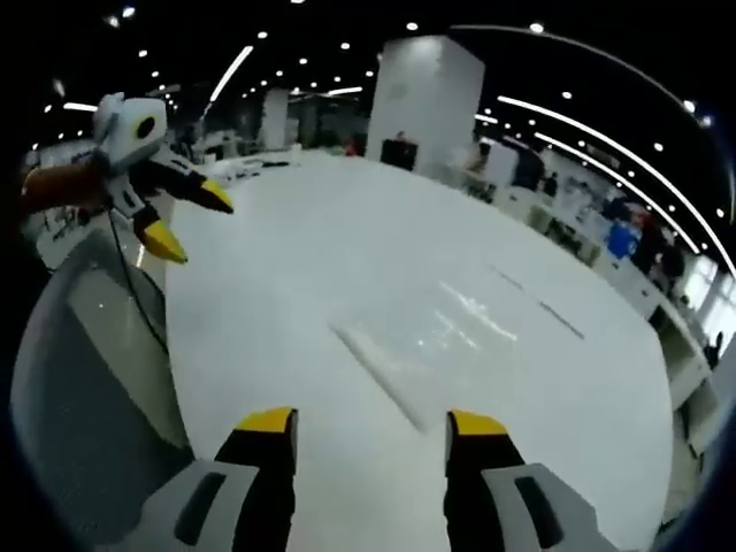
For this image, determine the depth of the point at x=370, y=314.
313 mm
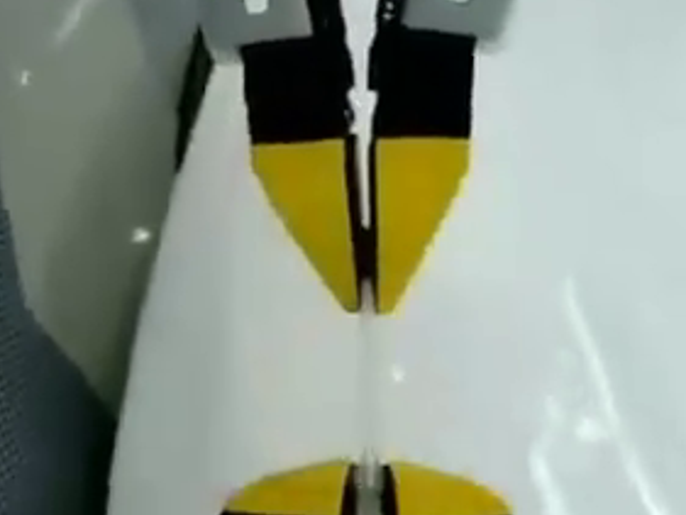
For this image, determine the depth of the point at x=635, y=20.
607 mm
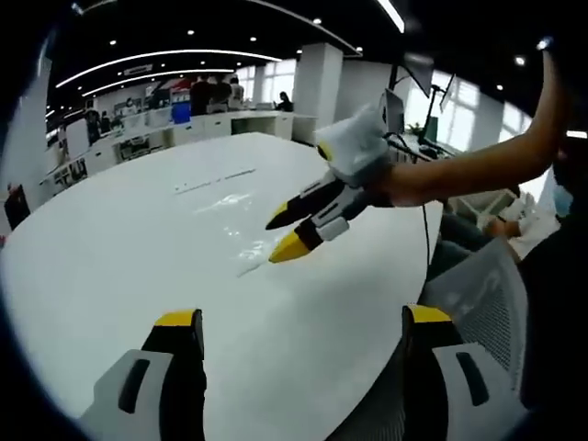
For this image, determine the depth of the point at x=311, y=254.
338 mm
